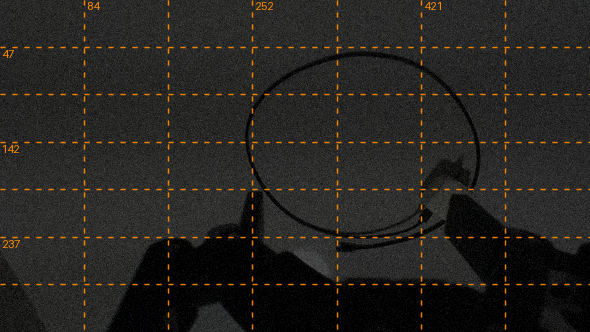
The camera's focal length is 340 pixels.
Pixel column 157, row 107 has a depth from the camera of 0.411 m.
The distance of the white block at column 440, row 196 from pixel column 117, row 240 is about 0.417 m.
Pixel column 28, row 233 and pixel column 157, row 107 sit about 0.252 m from each other.
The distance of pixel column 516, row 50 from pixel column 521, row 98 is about 0.056 m.
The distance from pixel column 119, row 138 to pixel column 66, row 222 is 0.140 m.
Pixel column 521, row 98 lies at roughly 0.400 m from the camera.
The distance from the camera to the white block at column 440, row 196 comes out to 0.396 m.
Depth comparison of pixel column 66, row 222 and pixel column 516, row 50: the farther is pixel column 66, row 222.
